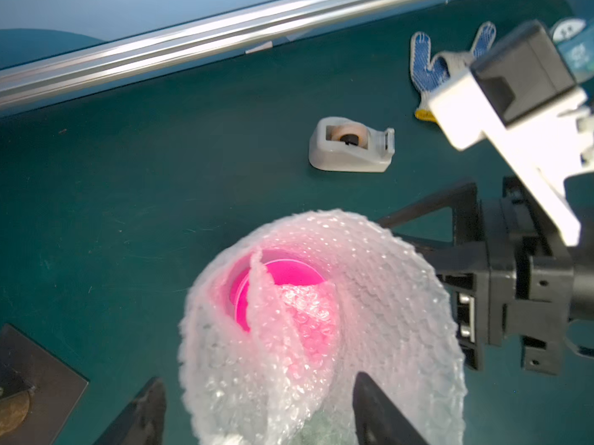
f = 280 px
How far must the fingertips go to be at the beige tape dispenser @ (350, 145), in cm?
34.2
